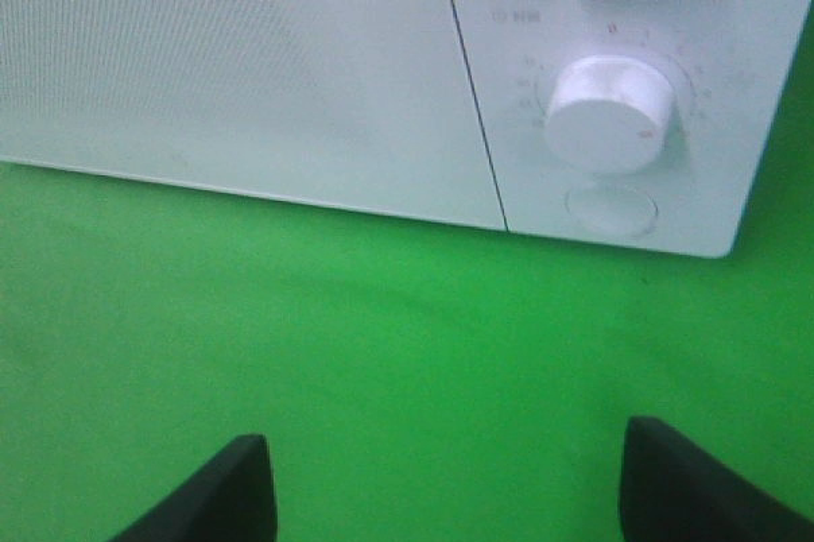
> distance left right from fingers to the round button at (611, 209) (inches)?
The side-to-side move that centers the gripper on the round button at (611, 209) is 2.8 in right.
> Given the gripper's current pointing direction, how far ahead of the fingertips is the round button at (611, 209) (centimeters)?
For the fingertips to be even with the round button at (611, 209), the arm must advance 15.0 cm.
